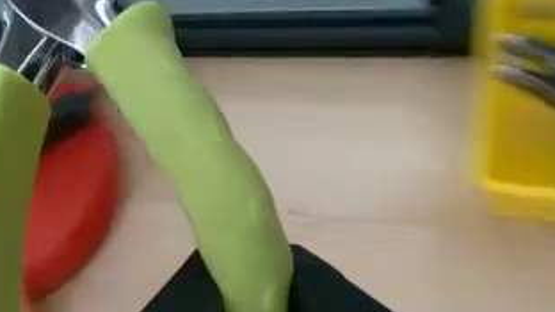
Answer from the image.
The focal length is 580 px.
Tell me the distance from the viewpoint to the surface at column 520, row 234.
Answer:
0.30 meters
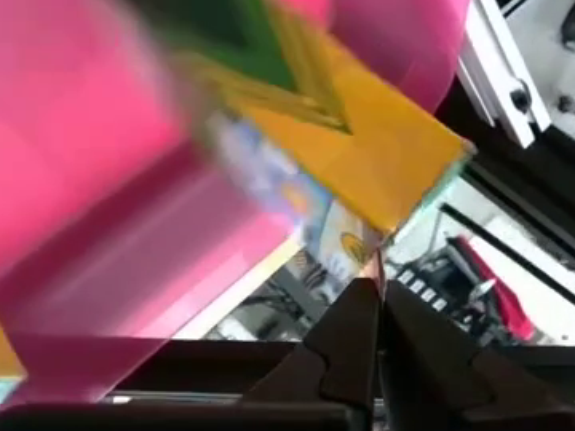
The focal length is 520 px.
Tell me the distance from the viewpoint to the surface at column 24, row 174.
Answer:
0.19 meters
